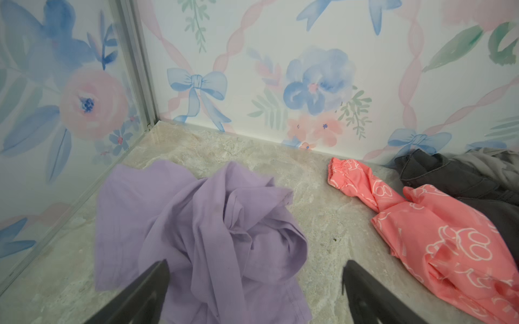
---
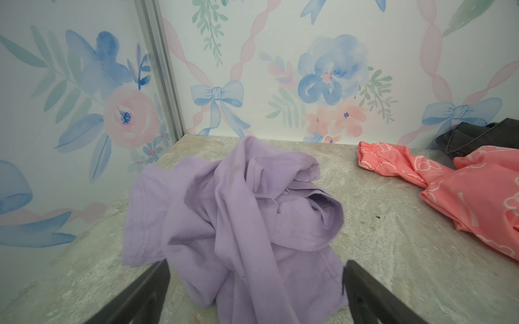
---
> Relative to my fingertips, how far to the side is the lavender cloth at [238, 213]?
Left: 15 millimetres
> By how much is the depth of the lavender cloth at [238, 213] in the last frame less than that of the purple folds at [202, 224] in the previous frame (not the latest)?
37 millimetres
